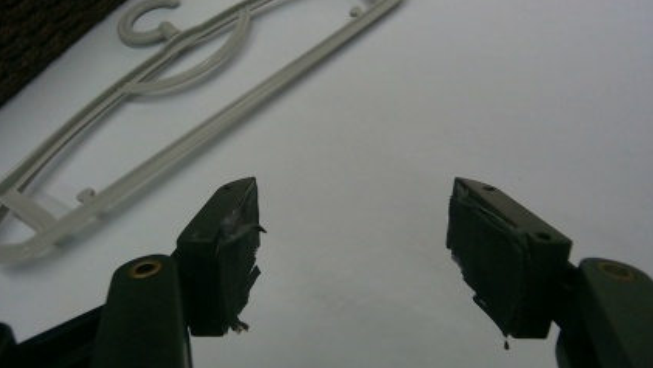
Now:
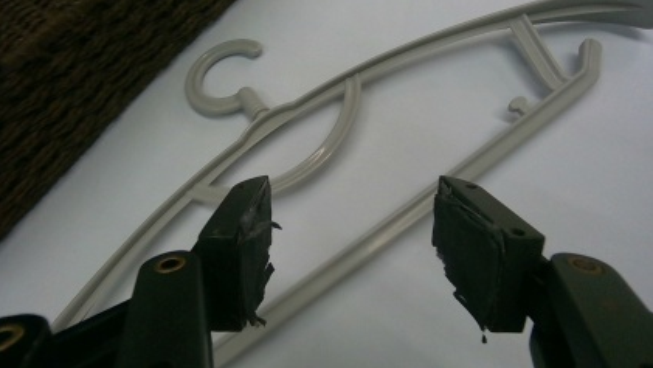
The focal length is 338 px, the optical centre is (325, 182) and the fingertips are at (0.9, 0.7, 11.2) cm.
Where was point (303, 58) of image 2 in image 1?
[210, 4]
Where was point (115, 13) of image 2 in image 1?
out of view
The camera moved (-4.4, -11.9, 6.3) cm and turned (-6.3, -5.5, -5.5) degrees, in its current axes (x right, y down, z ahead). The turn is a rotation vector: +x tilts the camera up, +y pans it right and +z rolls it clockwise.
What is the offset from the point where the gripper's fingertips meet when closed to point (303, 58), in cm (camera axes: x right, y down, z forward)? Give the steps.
In image 1: (210, 4)
Lens distortion: small
Corrected for the turn = (210, 4) rotated by (6.3, 5.5, 5.5) degrees = (259, -50)
Shift in y = -50 - 58 = -108 px
Pixels from centre = -50 - 182 = -232 px
Depth = (focal length · move down - pixels from centre · move ahead) / shift = (338 · (-11.9) - (-232) · 6.3) / (-108) = (-4022.2 - (-1461.6)) / (-108) = -2560.6 / (-108) = 23.7 cm
Right of the camera = (x - centre x) · depth / focal length = (303 - 325) · 23.7 / 338 = -1.5 cm
Down from the camera = (y - centre y) · depth / focal length = (58 - 182) · 23.7 / 338 = -8.7 cm
Offset = (right, down, depth) - fingertips = (-1.5, -8.7, 23.7) - (0.9, 0.7, 11.2) = (-2.4, -9.4, 12.5) cm
Would closing now pinch that exact spot? no
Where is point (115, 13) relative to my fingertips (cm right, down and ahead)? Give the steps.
In image 1: out of view, so can't triangulate
Depth by eye ≈ 19.8 cm
Right of the camera = (x - centre x) · depth / focal length = (115 - 325) · 19.8 / 338 = -12.3 cm
Down from the camera = (y - centre y) · depth / focal length = (13 - 182) · 19.8 / 338 = -9.9 cm
Offset = (right, down, depth) - fingertips = (-12.3, -9.9, 19.8) - (0.9, 0.7, 11.2) = (-13.2, -10.6, 8.6) cm
Would closing now pinch that exact spot? no
